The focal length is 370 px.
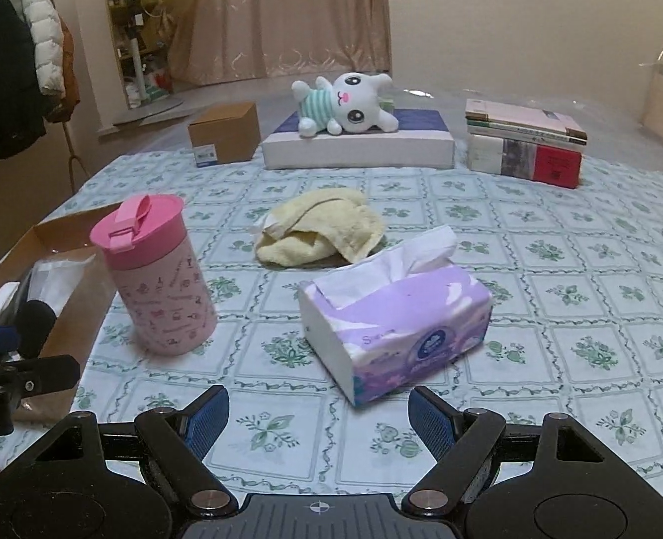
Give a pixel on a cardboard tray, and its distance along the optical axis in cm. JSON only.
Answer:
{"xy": [56, 232], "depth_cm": 49.5}

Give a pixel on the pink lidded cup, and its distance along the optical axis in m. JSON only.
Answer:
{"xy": [153, 277], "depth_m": 0.293}

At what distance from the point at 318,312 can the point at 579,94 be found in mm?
1664

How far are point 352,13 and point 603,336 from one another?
6.931 feet

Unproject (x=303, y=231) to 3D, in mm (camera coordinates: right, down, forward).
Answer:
(-33, -45, 445)

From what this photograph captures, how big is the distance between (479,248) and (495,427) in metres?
0.398

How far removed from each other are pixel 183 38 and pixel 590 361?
8.463 feet

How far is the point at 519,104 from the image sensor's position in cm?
128.9

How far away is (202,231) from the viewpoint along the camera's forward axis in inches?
20.81

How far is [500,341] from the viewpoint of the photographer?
318 millimetres

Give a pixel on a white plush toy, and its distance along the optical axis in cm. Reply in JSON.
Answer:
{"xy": [346, 103], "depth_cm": 62.9}

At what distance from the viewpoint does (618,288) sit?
36.0 centimetres

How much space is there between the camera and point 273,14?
1832 mm

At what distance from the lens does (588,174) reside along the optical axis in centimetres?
63.8

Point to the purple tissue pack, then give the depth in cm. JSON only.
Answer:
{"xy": [394, 327], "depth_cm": 25.7}

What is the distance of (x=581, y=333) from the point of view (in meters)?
0.316

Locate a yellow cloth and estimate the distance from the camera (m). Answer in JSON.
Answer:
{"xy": [320, 232], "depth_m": 0.417}

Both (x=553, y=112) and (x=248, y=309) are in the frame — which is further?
(x=553, y=112)

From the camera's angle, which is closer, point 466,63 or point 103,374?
point 103,374

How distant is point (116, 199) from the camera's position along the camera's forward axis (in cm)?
68.0

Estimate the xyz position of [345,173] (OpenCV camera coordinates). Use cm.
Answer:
(2.6, -17.2, 65.1)
